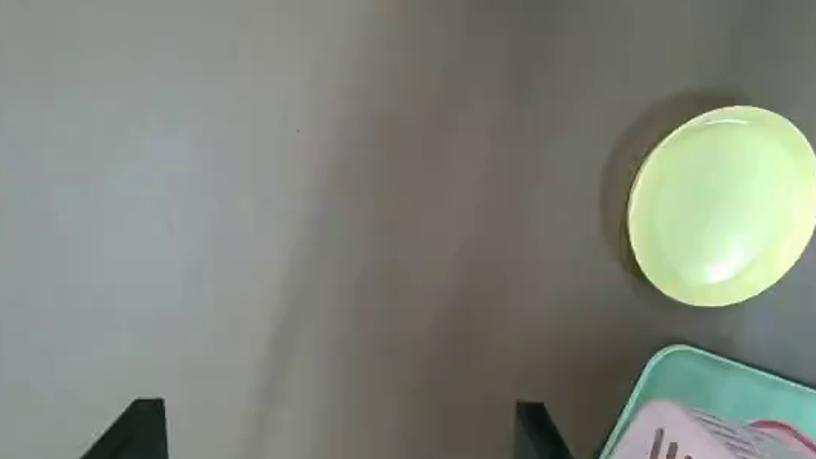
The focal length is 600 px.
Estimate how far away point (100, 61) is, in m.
0.467
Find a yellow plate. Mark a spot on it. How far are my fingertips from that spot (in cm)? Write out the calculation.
Where the fingertips would meet: at (344, 410), depth ≈ 15.6 cm
Yellow plate: at (725, 205), depth ≈ 54.8 cm
Forward = object depth - fingertip depth = 54.8 - 15.6 = 39.2 cm
Right of the fingertips ≈ 33.3 cm
Down from the fingertips ≈ -6.2 cm
Total distance = √(forward² + right² + down²) = √(39.2² + 33.3² + (-6.2)²) = 51.8 cm
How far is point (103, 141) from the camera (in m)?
0.481
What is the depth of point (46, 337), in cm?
51.2
